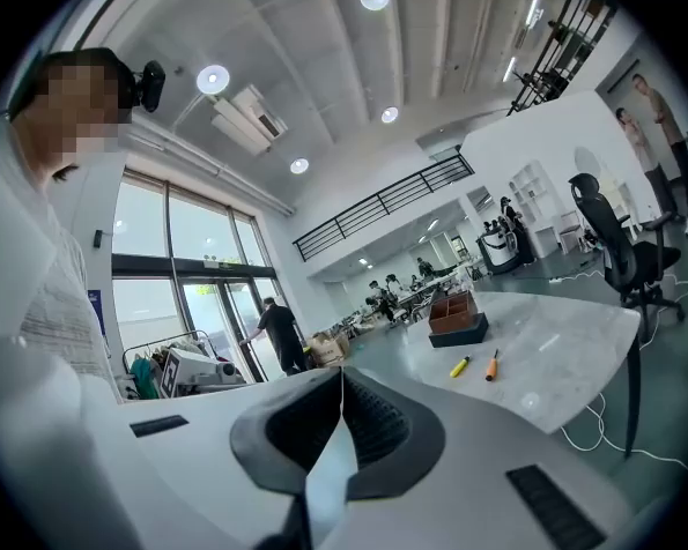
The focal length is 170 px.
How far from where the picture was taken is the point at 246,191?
3921mm

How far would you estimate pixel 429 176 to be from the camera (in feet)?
14.543

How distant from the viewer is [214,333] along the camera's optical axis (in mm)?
2422

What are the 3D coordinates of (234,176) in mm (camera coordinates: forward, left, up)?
(3330, 2511, 2302)

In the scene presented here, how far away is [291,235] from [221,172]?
9.025 ft

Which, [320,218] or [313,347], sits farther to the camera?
[320,218]

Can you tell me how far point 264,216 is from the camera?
4.477 m

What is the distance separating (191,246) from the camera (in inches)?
103.77

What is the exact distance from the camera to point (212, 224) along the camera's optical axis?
327.8cm

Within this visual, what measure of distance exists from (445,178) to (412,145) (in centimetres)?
146.8

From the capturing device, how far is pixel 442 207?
14.262 feet

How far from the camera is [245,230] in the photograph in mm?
4140

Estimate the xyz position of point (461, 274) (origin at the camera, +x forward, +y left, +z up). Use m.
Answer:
(1.066, -0.809, 0.010)

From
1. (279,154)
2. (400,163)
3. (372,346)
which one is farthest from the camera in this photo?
(400,163)

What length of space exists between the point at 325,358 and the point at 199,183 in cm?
474.4

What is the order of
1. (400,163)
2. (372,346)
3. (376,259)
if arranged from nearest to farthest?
(372,346) → (400,163) → (376,259)

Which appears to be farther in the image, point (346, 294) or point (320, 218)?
point (346, 294)

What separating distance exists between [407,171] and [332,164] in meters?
2.317

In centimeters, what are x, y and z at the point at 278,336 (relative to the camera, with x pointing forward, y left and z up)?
(277.0, 113.2, -105.7)

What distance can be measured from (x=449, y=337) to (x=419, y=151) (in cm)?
576.1

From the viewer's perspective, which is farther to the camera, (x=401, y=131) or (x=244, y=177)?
(x=401, y=131)

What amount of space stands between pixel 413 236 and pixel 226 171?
5.424 meters

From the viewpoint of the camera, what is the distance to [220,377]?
7.39 inches
